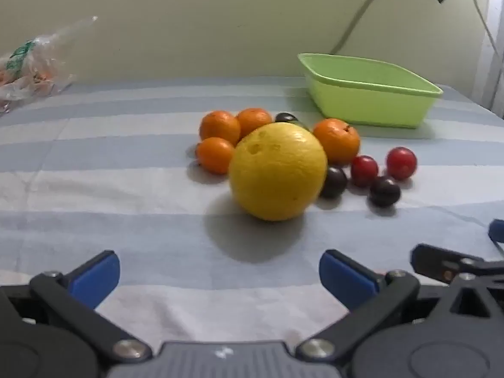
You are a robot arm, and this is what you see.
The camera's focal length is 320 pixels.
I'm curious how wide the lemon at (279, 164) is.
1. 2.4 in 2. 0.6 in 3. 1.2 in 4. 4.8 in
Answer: 1
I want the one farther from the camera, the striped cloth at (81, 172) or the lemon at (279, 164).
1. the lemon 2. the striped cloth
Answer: 2
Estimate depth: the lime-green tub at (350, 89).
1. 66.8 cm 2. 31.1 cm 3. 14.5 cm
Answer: 2
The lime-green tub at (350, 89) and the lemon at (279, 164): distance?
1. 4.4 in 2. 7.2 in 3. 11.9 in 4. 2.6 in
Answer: 2
